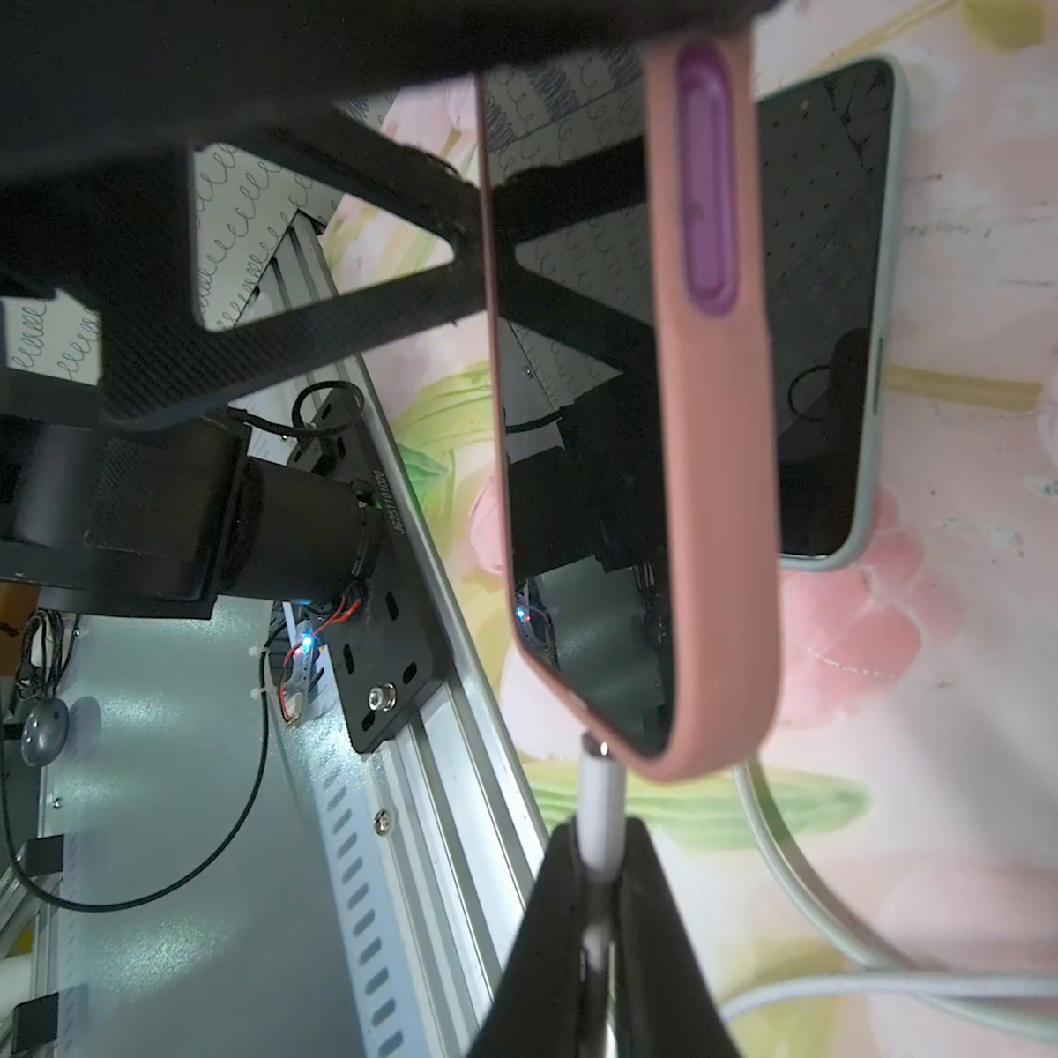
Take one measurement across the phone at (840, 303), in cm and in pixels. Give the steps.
Actual span ≈ 15.0 cm
Edges: (830, 72), (853, 560)
Span in the image = √((853 - 830)² + (560 - 72)²) = 489 px
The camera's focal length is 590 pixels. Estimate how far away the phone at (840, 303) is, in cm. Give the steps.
Distance = focal length · actual span / span in the image = 590 · 15.0 / 489 = 18.1 cm
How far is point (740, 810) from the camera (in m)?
0.177
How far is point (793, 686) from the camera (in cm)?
17.4
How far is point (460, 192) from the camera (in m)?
0.114
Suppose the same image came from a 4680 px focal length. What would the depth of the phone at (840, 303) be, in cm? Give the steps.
Distance = focal length · actual span / span in the image = 4680 · 15.0 / 489 = 143.6 cm
